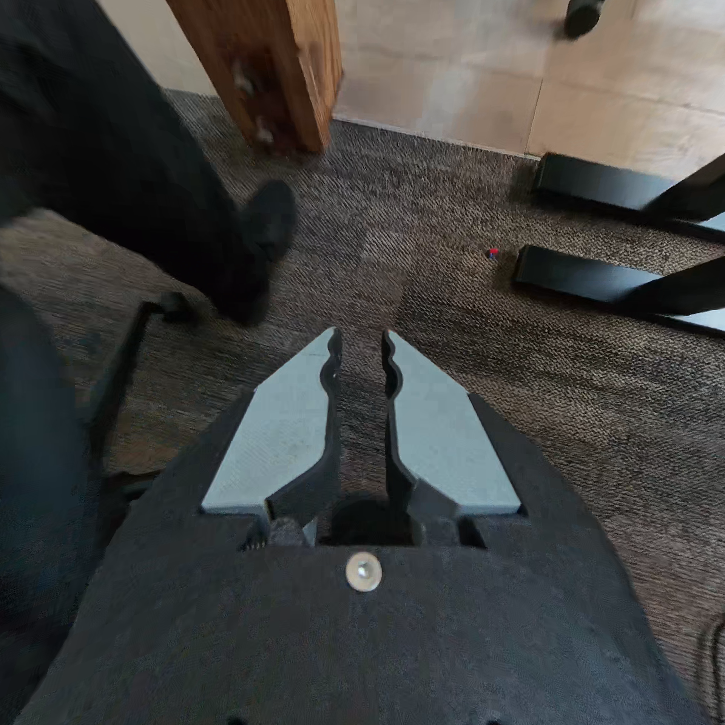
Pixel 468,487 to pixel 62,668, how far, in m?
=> Close to 0.072 m.
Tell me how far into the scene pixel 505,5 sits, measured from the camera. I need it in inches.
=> It's about 25.6 in away.
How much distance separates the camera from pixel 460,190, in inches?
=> Looks like 25.1 in.
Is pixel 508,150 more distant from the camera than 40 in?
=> no
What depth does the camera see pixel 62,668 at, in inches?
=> The camera is 1.7 in from pixel 62,668.
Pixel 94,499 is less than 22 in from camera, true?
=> yes
